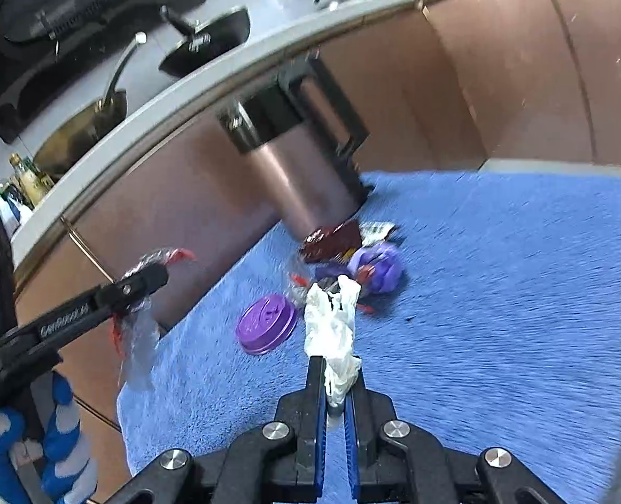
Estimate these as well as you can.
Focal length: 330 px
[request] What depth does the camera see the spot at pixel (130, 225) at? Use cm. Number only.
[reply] 53.9
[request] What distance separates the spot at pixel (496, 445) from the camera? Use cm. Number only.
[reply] 15.1
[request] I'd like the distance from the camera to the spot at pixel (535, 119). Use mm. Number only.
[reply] 836
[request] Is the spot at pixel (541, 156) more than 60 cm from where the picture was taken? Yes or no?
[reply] yes
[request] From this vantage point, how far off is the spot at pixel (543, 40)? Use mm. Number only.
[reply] 618
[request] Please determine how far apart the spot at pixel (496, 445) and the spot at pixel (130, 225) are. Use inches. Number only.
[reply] 24.2
